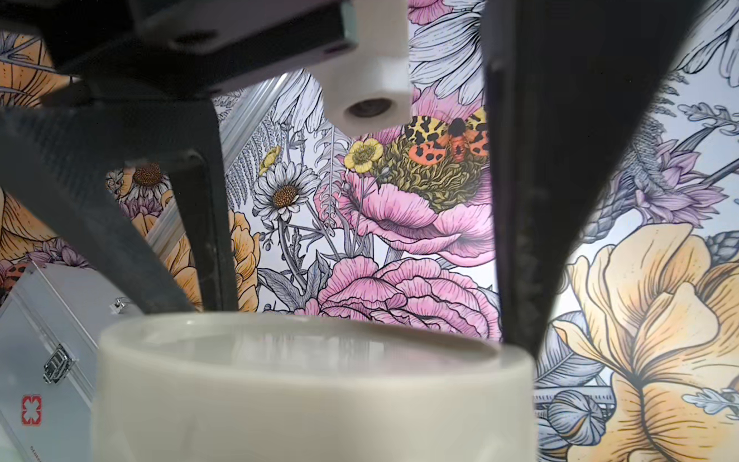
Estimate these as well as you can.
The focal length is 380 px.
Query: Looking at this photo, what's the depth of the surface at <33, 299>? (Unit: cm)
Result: The surface at <33, 299> sits about 38 cm away.
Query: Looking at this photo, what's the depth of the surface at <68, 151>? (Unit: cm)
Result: The surface at <68, 151> sits about 8 cm away.
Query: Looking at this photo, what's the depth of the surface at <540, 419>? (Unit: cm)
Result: The surface at <540, 419> sits about 43 cm away.
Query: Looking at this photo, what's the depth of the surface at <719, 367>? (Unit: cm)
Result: The surface at <719, 367> sits about 41 cm away.
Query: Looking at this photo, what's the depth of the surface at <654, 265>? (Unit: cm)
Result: The surface at <654, 265> sits about 45 cm away.
